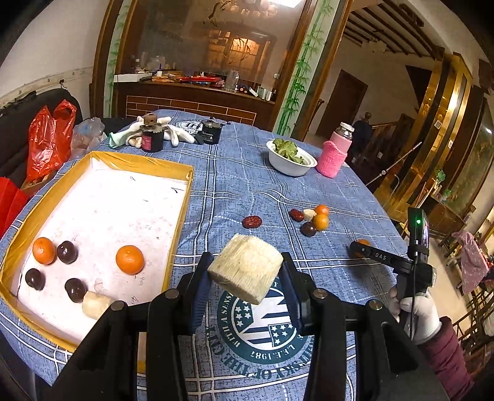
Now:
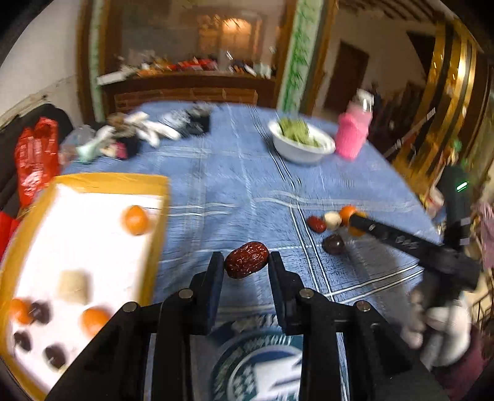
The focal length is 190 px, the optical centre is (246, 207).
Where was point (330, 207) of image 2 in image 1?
[308, 206]
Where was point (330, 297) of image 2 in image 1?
[305, 262]
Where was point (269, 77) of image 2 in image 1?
[268, 100]
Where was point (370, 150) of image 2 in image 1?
[347, 171]
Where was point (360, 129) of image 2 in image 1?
[340, 153]
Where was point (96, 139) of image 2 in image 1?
[127, 130]
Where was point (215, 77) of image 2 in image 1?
[221, 93]
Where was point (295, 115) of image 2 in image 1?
[288, 138]
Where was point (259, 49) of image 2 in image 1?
[263, 70]
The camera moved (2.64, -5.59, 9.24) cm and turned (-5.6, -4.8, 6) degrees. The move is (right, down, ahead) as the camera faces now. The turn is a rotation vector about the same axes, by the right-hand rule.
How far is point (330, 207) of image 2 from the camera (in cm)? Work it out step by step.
Match in image 1: (308, 206)
Lens distortion: too large to triangulate
Depth ≈ 29.8 cm
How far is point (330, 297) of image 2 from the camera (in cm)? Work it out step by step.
Match in image 1: (305, 262)
Lens distortion: too large to triangulate
Depth ≈ 18.6 cm
